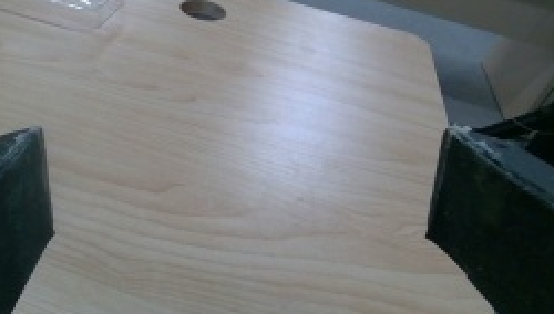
What's the distance from my viewpoint to the spot at (x=375, y=96)? Report lengths in centimeters. A rough figure will do. Tell me briefly.
=> The spot at (x=375, y=96) is at a depth of 44 centimeters.
how far away is the spot at (x=355, y=149) from the spot at (x=524, y=118)
Report lengths in centimeters. A rough figure will do. Answer in a sentence.
=> The Euclidean distance from the spot at (x=524, y=118) to the spot at (x=355, y=149) measures 117 centimeters.
the spot at (x=304, y=310) further from lens than the spot at (x=45, y=29)
=> no
I'd like to know which is nearer the camera: the spot at (x=198, y=306) or the spot at (x=524, y=118). Answer in a sentence.
=> Between the spot at (x=198, y=306) and the spot at (x=524, y=118), the lens is nearest to the spot at (x=198, y=306).
Find the real distance, not the image one, between the spot at (x=375, y=96) and the spot at (x=304, y=310). Report lengths in centimeters. A rough figure will do. Answer in a sentence.
=> The actual distance between the spot at (x=375, y=96) and the spot at (x=304, y=310) is close to 24 centimeters.
How far away from the viewer does the spot at (x=162, y=69) sit? Report lengths in centimeters. A rough figure will do. Answer in a sentence.
=> From the look of it, the spot at (x=162, y=69) is 39 centimeters from the camera.
How far is the spot at (x=45, y=29) from the spot at (x=162, y=69)? Report lengths in centimeters. A rough figure will do. Answer in a sentence.
=> The distance separating the spot at (x=45, y=29) and the spot at (x=162, y=69) is roughly 11 centimeters.
